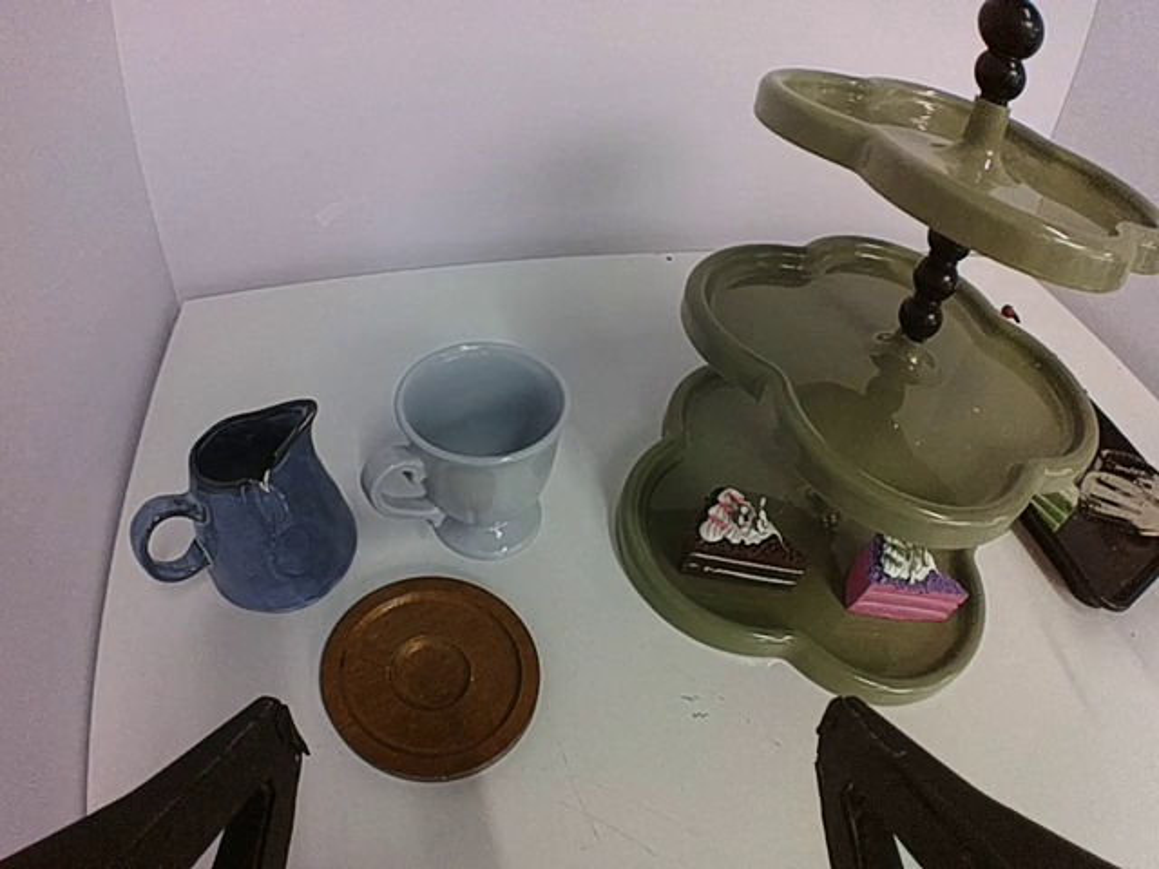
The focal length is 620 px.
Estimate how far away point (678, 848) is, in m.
0.23
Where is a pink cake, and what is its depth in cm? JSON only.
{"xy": [895, 583], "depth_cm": 30.6}
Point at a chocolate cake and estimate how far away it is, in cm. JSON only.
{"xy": [737, 547], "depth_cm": 32.6}
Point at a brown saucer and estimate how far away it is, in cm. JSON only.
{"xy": [428, 661], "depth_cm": 28.9}
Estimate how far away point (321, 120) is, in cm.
45.3
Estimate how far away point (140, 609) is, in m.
0.29
